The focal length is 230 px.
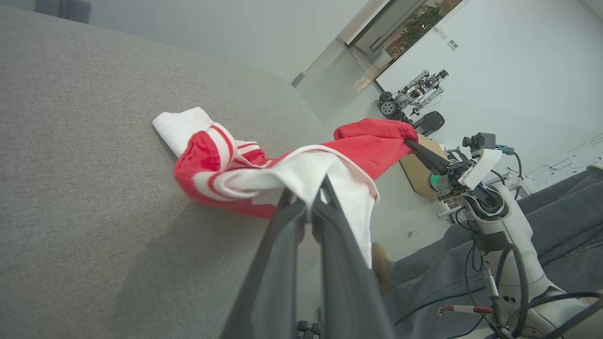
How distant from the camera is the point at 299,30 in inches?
39.72

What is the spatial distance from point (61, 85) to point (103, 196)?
152 millimetres

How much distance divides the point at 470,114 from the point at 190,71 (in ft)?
12.725

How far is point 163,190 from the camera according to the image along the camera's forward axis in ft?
0.910

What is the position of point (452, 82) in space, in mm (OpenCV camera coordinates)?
(2209, -1175, 3299)

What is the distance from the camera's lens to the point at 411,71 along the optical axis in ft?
11.501

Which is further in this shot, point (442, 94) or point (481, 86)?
point (442, 94)

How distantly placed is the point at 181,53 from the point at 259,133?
225mm

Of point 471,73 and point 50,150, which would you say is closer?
point 50,150

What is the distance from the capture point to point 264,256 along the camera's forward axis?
0.064 m

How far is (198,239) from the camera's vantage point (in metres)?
0.281

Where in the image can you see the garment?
[226, 173]

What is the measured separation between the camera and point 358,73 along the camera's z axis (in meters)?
3.954

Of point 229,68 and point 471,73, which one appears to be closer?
point 229,68

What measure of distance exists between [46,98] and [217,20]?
68.2 cm

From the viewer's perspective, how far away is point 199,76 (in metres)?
0.446

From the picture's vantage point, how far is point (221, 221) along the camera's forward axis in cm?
31.4

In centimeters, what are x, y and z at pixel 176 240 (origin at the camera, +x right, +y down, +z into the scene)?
(-14.4, 9.0, 26.3)
